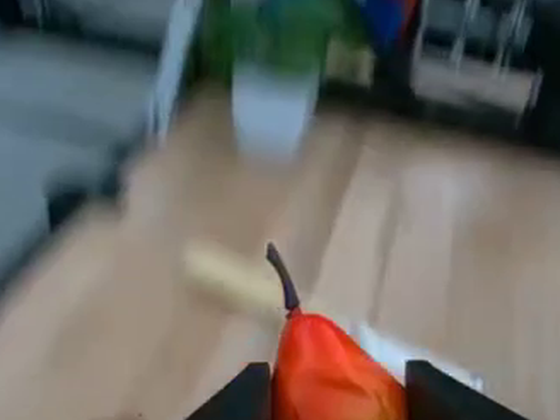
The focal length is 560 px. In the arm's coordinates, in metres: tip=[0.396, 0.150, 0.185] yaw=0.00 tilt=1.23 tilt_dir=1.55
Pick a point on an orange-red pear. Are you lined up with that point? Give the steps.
Orange-red pear: pixel (328, 412)
Where the gripper would land if lowered straight down: (334, 384)
Error right in the image: about -0.003 m
Error up in the image: about -0.012 m
Image right, in the arm's axes = (cos(yaw), sin(yaw)) = (cos(0.00), sin(0.00)) = (1.000, 0.000)
Image up, in the arm's axes = (-sin(yaw), cos(yaw)) = (0.000, 1.000)
Move = error right * image right + error up * image up = -0.003 * (1.000, 0.000) + (-0.012) * (0.000, 1.000) = (-0.003, -0.012) m
Goal = tip + move = (0.396, 0.150) + (-0.003, -0.012) = (0.393, 0.138) m
Length of the move = sqrt((-0.003)^2 + (-0.012)^2) = 0.012 m
Lined up (within 0.02 m)? 0.012 < 0.02, so yes
